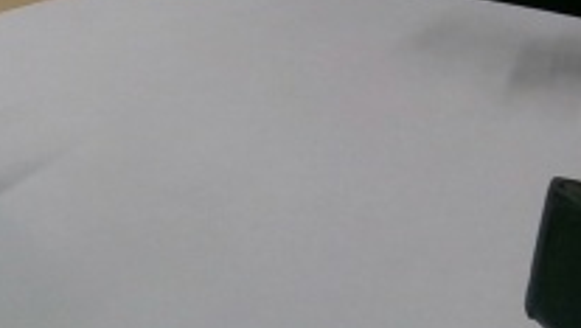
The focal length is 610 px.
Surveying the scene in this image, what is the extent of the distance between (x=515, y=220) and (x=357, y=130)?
99mm

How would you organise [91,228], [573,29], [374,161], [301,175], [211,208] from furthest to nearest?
[573,29]
[374,161]
[301,175]
[211,208]
[91,228]

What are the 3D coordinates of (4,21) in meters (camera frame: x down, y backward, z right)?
(-0.111, -0.436, -0.219)

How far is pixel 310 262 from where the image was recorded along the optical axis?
0.857 ft

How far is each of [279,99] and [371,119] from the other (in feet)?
0.189

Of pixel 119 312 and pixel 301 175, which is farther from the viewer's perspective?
pixel 301 175

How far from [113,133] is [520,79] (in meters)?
0.306

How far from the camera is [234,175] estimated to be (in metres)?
0.307

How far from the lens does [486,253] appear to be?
28.9 cm

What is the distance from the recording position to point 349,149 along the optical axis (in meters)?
0.349

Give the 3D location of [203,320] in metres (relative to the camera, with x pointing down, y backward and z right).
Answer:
(0.057, -0.220, -0.032)

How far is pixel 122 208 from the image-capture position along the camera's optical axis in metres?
0.267

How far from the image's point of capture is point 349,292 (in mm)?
249

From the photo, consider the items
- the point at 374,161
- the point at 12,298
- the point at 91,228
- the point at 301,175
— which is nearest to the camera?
the point at 12,298

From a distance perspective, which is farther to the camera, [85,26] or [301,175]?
[85,26]

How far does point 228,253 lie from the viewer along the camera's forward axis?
0.838 feet

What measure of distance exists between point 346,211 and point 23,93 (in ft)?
0.656

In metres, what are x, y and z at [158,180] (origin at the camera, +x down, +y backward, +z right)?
(0.008, -0.291, -0.064)

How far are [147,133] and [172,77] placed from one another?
0.078 meters

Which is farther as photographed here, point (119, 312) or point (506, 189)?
point (506, 189)

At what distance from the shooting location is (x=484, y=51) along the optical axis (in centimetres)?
52.3

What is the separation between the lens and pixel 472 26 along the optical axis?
1.874 ft
